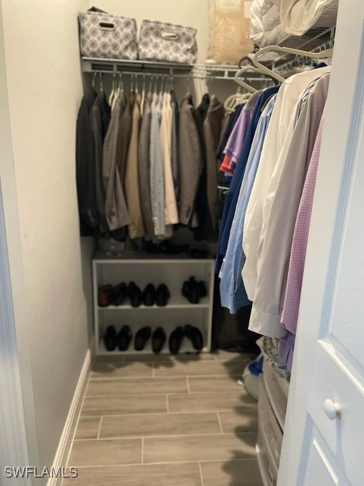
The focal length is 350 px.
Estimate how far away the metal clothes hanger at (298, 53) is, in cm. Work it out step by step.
Edge pixels: (255, 54), (331, 58)
True span parallel to the image plane ≈ 25.9 cm
Apparent span = √((331 - 255)² + (58 - 54)²) = 76 px
Depth = focal length · true span / apparent span = 350 · 25.9 / 76 = 119.3 cm
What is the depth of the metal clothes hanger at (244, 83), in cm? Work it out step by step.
Edge pixels: (249, 65), (249, 92)
True span parallel to the image plane ≈ 12.6 cm
Apparent span = 92 - 65 = 27 px
Depth = focal length · true span / apparent span = 350 · 12.6 / 27 = 163.3 cm
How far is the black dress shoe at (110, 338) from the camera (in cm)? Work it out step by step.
Edge pixels: (110, 325), (110, 351)
True span parallel to the image plane ≈ 18.1 cm
Apparent span = 351 - 325 = 26 px
Depth = focal length · true span / apparent span = 350 · 18.1 / 26 = 243.7 cm
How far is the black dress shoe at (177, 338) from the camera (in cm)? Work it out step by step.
Edge pixels: (179, 326), (172, 354)
True span parallel to the image plane ≈ 21.2 cm
Apparent span = √((179 - 172)² + (354 - 326)²) = 29 px
Depth = focal length · true span / apparent span = 350 · 21.2 / 29 = 255.9 cm
